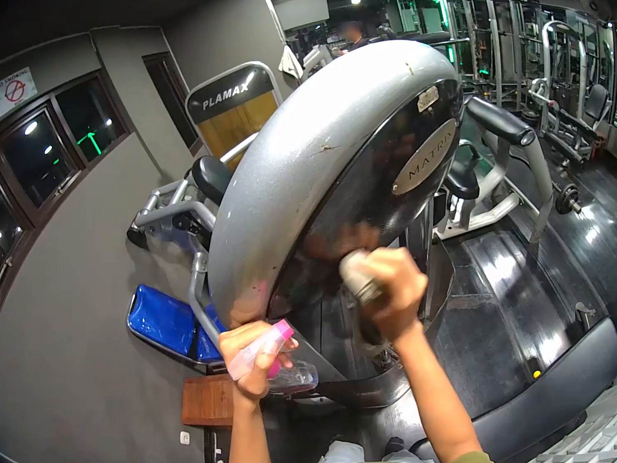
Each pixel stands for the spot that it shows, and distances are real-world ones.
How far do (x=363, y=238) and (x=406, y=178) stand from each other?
85 millimetres

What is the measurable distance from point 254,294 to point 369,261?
0.13 metres

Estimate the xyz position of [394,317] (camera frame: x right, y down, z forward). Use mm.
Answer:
(100, 100, 277)

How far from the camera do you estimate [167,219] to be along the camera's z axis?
1238 millimetres

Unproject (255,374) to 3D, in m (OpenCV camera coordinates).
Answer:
(-0.055, 0.141, 0.223)

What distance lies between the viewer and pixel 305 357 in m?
0.78

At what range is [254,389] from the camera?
224mm

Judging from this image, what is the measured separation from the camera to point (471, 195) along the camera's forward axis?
123.7cm

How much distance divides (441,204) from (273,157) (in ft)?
2.45

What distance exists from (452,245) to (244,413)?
1810 mm

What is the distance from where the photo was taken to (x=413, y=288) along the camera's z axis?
0.27 m

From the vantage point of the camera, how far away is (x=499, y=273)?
1353 mm

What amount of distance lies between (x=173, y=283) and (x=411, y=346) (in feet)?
5.87

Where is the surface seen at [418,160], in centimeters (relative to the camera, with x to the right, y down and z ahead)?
(12.0, -7.9, 25.8)

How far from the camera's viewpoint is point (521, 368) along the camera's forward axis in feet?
2.95

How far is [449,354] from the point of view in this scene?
3.851ft

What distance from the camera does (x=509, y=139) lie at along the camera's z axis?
0.99 metres
